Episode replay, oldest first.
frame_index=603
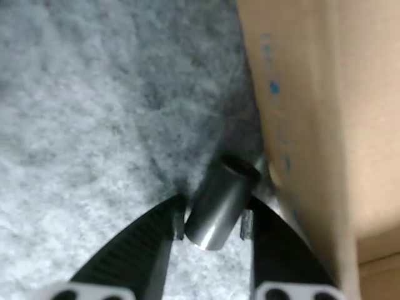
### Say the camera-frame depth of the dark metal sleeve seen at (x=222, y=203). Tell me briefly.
Looks like 4.7 inches.

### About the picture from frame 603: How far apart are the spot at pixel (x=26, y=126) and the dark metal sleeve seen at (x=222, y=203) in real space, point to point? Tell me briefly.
Around 3.4 inches.

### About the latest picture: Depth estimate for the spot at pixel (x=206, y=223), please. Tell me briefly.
Looks like 4.8 inches.

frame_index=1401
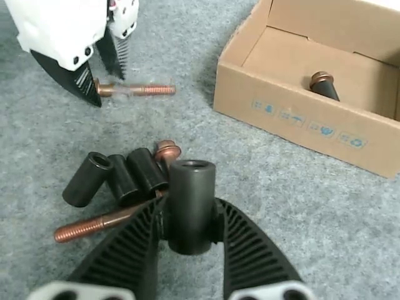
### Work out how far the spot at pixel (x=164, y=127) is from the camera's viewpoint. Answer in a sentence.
It's roughly 9.0 inches from the lens.

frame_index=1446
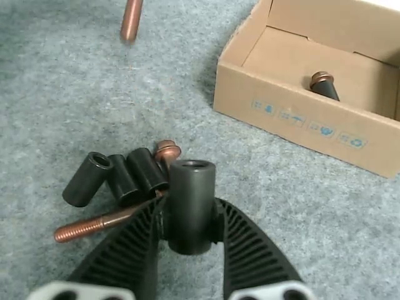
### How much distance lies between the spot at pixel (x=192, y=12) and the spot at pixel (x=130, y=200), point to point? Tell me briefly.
Just about 9.6 inches.

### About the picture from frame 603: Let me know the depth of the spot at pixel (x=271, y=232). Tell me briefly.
About 3.9 inches from the camera.

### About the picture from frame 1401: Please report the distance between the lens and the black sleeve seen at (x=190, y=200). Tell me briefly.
4.4 inches or so.

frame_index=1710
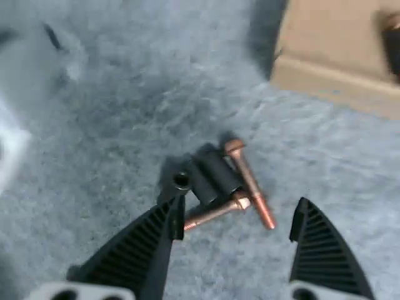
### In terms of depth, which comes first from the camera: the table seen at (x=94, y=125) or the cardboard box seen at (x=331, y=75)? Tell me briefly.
the cardboard box

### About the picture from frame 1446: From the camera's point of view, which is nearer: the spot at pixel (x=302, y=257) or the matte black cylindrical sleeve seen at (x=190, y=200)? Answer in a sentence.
The closer one is the matte black cylindrical sleeve seen at (x=190, y=200).

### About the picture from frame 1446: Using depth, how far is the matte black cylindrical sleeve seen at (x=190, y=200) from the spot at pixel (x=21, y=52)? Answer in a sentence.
That's roughly 10.2 inches.

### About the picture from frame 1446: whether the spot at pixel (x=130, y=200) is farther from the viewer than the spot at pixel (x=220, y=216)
yes

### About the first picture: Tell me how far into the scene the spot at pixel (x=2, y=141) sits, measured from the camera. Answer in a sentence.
It's about 4.6 inches away.

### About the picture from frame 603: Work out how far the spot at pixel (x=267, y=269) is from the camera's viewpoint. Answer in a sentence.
The spot at pixel (x=267, y=269) sits about 3.2 inches away.

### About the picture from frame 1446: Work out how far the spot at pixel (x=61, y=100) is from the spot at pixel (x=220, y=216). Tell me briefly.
About 7.5 inches.

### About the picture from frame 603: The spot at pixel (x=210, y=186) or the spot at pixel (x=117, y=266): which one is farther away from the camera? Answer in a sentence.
The spot at pixel (x=210, y=186), it's more distant.

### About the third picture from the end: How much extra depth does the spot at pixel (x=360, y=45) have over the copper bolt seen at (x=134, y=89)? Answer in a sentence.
The spot at pixel (x=360, y=45) is farther by 1.6 inches.

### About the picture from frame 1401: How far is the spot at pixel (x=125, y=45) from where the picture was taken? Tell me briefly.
Approximately 8.9 inches.

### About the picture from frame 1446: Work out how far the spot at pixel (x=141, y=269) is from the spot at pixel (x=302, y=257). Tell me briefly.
Roughly 5.0 inches.

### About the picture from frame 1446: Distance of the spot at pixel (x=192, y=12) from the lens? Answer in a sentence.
It's about 13.0 inches away.

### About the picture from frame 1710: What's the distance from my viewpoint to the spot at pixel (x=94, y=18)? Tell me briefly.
Close to 9.8 inches.

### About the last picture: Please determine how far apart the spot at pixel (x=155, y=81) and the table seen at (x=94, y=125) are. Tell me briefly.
Approximately 2.5 inches.

